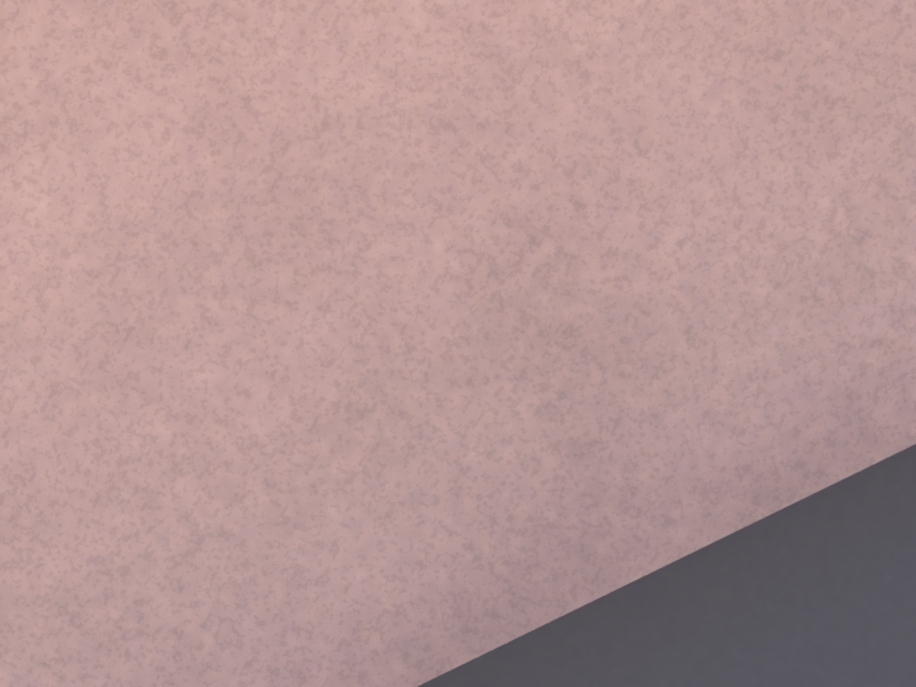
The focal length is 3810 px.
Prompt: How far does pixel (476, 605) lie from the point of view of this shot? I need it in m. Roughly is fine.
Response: 0.90 m

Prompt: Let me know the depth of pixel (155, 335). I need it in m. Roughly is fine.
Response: 0.87 m

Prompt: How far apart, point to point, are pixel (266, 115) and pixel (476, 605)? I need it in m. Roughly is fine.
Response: 0.13 m

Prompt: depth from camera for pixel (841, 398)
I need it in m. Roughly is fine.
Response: 0.90 m

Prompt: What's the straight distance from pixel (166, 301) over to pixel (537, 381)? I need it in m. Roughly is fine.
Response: 0.09 m

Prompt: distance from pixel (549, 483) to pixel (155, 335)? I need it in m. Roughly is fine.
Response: 0.10 m

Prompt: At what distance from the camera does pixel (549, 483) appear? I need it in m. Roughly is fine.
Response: 0.89 m

